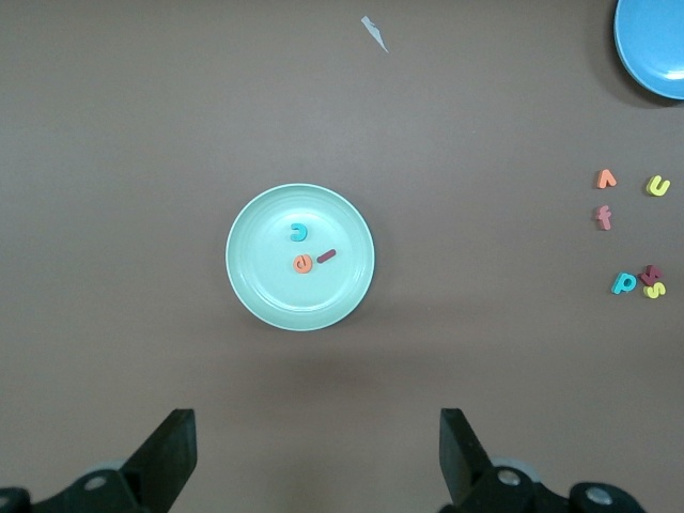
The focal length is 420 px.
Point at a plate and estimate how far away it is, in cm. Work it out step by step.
Location: (295, 293)
Edge pixels: (226, 257), (373, 257)
Span in pixels = 373 − 226 = 147 px
Actual span ≈ 19.6 cm
Distance = focal length × actual span / span in pixels = 420 × 19.6 / 147 = 56.0 cm
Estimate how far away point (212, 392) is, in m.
0.597
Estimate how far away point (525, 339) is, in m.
0.589
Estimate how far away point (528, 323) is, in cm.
58.7
